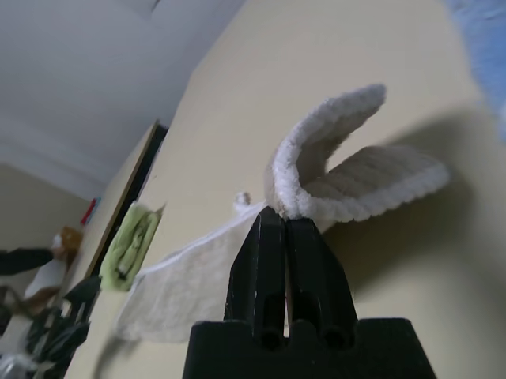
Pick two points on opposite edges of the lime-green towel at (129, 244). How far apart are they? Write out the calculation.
True span ≈ 17.3 cm
Endpoints: (111, 289), (145, 208)
Apparent span = sqrt((145 - 111)^2 + (289 - 208)^2) = 88 px
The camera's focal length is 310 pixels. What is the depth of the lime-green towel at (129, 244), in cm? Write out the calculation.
Distance = focal length * true span / apparent span = 310 * 17.3 / 88 = 60.9 cm
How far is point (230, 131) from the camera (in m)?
0.56
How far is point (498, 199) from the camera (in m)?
0.15
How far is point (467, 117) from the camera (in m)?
0.18
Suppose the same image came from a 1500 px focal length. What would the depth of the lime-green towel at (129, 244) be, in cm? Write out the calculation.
Distance = focal length * true span / apparent span = 1500 * 17.3 / 88 = 294.9 cm
